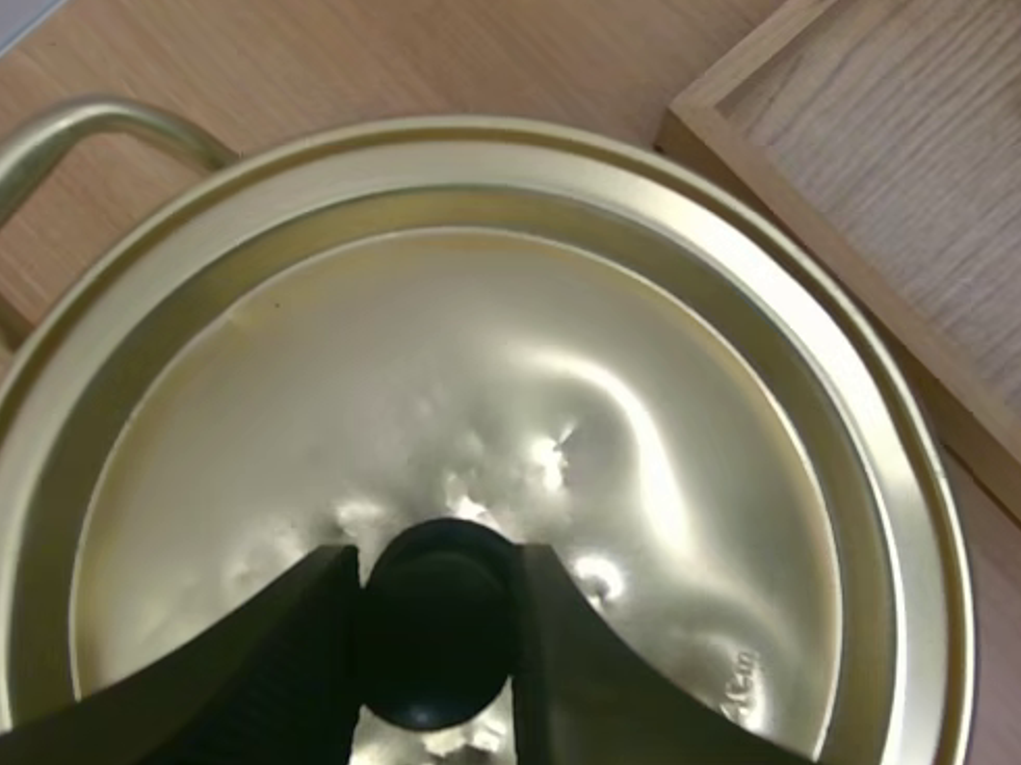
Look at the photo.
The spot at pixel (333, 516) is 7cm above the table.
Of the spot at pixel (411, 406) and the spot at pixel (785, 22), the spot at pixel (411, 406) is higher.
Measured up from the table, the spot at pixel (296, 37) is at 0cm.
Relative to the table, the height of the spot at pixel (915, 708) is 7cm.
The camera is 21cm above the table.
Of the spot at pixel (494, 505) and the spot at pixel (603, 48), the spot at pixel (603, 48) is lower.
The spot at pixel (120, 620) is 7cm above the table.
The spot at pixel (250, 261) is 7cm above the table.
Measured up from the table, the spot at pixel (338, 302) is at 7cm.
